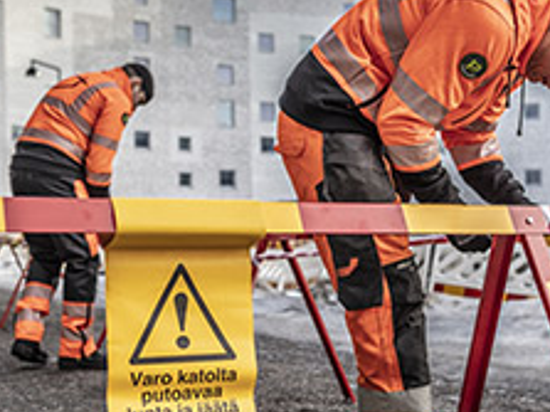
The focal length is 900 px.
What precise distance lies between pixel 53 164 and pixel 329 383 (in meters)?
2.23

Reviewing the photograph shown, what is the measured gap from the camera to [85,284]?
5759mm

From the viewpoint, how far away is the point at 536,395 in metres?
4.67

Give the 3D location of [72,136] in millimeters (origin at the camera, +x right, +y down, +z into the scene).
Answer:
(-1303, -444, 5729)

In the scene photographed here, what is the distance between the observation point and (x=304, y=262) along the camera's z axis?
14.8 m

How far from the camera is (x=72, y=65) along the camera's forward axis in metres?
47.4

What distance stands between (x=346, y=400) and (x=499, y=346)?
257cm

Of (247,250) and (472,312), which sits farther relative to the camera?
(472,312)

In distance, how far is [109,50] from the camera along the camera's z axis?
49.3 metres

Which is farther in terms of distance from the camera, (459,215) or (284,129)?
(284,129)

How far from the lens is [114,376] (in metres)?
2.28

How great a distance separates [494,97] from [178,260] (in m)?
1.27

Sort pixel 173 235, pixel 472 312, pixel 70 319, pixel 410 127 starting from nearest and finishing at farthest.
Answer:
1. pixel 173 235
2. pixel 410 127
3. pixel 70 319
4. pixel 472 312

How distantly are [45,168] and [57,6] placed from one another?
44.2 meters

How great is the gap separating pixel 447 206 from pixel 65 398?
107 inches

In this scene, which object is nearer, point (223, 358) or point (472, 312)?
point (223, 358)

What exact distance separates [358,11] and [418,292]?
3.10 feet

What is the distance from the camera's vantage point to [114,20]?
4951 cm

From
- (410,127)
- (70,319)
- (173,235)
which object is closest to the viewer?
(173,235)

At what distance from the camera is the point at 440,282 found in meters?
11.3

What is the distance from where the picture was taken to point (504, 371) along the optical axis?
5.58 m

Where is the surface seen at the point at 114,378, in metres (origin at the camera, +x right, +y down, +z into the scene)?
(-0.41, 0.44, 2.28)

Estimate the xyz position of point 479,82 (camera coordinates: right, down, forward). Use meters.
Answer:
(0.61, -0.37, 2.73)
